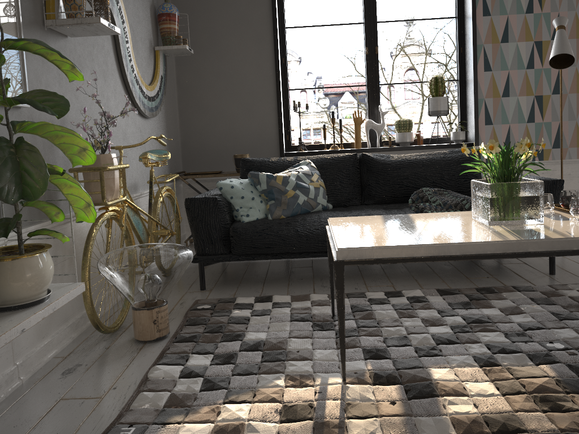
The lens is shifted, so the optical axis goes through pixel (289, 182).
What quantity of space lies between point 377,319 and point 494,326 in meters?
0.52

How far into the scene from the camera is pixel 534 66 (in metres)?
4.54

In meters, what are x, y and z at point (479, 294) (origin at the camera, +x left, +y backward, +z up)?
(-1.02, -2.69, -0.60)

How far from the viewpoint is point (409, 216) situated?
7.74ft

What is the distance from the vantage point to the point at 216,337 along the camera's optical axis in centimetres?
228

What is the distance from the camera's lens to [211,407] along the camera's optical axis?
1.67 metres

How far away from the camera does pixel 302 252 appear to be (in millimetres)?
3047

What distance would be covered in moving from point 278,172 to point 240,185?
1.35 feet

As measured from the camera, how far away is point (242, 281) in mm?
3268

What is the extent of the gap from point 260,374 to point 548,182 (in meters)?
2.13

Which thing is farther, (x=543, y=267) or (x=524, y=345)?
(x=543, y=267)

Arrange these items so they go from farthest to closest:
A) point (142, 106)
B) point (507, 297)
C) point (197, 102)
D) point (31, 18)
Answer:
point (197, 102), point (142, 106), point (507, 297), point (31, 18)

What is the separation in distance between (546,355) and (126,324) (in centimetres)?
194

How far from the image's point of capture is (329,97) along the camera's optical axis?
35.2 m

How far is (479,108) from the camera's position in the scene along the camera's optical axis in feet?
15.1

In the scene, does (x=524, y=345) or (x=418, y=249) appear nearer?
(x=418, y=249)

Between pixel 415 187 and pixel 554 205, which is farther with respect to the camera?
pixel 415 187

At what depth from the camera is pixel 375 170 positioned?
3.56m

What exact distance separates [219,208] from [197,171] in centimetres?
171

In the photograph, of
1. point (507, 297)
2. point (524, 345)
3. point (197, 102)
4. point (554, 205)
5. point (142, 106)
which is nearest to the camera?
point (524, 345)

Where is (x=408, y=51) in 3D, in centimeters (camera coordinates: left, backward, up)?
(-826, -3473, 911)

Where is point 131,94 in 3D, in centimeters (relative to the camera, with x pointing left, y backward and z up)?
(107, -338, 60)

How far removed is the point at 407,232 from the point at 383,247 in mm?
261
